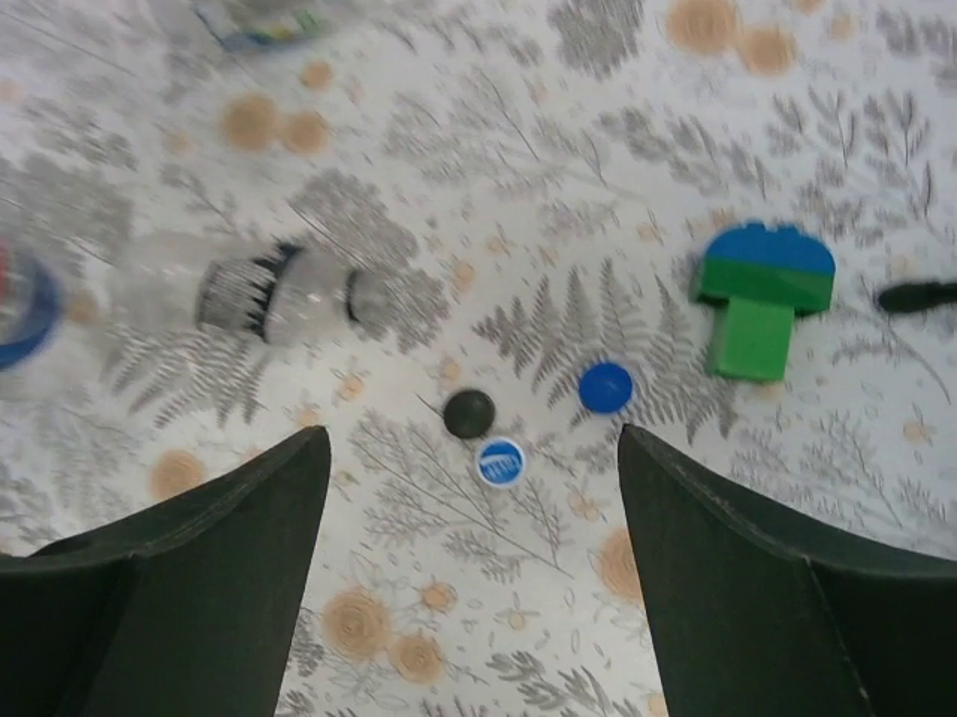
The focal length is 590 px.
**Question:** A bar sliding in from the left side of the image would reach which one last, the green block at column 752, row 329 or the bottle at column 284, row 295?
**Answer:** the green block

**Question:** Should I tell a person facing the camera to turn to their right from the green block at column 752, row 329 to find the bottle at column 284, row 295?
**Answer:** yes

